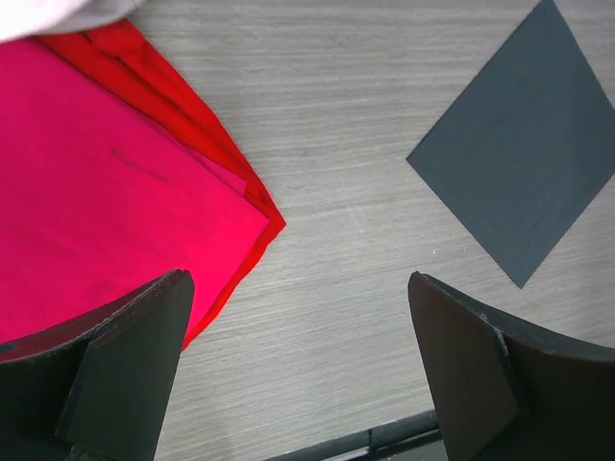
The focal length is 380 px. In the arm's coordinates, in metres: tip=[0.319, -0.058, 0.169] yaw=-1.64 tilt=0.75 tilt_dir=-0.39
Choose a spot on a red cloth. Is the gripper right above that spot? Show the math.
Red cloth: pixel (111, 53)
Where the gripper would land: (250, 228)
Offset right in the image ≈ -0.083 m
Offset up in the image ≈ 0.112 m
Image right, in the arm's axes = (cos(yaw), sin(yaw)) = (cos(-1.64), sin(-1.64)) = (-0.069, -0.998)
Image up, in the arm's axes = (-sin(yaw), cos(yaw)) = (0.998, -0.069)
Move = offset right × image right + offset up × image up = -0.083 × (-0.069, -0.998) + 0.112 × (0.998, -0.069) = (0.118, 0.075) m
Target = tip + move = (0.319, -0.058) + (0.118, 0.075) = (0.437, 0.017) m
Distance to move = √(0.118² + 0.075²) = 0.140 m
Lined up (within 0.02 m)? 0.140 ≥ 0.02, so no
